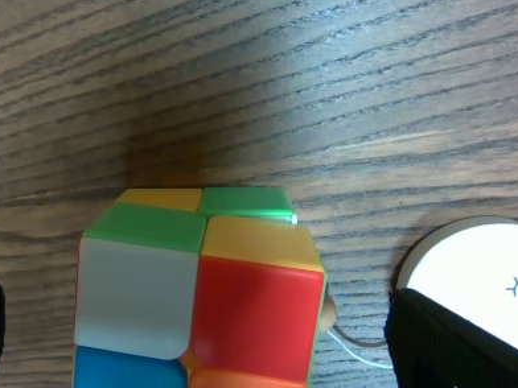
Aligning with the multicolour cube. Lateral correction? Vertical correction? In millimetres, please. 2 mm to the right and 9 mm up
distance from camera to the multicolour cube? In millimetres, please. 88 mm
